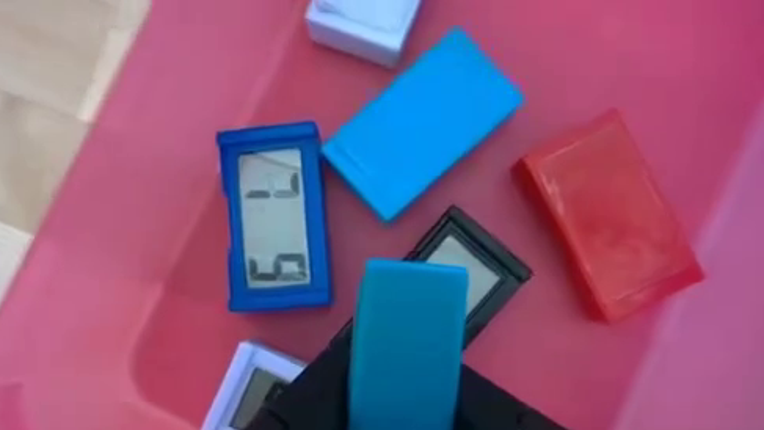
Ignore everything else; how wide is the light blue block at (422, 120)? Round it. roughly 3cm
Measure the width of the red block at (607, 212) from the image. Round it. Roughly 3cm.
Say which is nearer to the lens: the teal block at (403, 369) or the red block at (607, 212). The teal block, I think.
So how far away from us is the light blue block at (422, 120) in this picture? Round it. It's about 17cm away.
